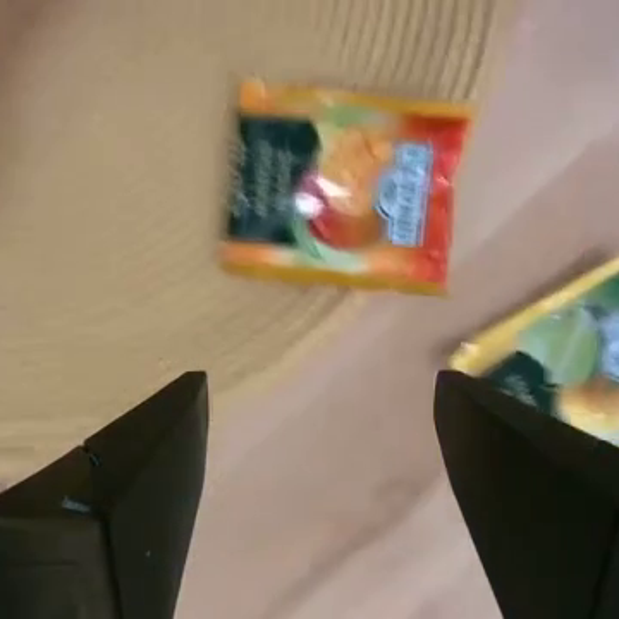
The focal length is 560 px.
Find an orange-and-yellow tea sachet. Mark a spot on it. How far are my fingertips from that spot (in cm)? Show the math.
Where the fingertips would meet: at (334, 403), depth ~ 10.9 cm
Orange-and-yellow tea sachet: at (341, 200), depth ~ 18.6 cm
Ahead = object depth - fingertip depth = 18.6 - 10.9 = 7.7 cm
Right of the fingertips ~ 1.0 cm
Down from the fingertips ~ -5.4 cm
Distance = sqrt(ahead**2 + right**2 + down**2) = sqrt(7.7**2 + 1.0**2 + (-5.4)**2) = 9.5 cm
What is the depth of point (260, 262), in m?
0.191
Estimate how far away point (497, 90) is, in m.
0.196
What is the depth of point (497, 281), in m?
0.201
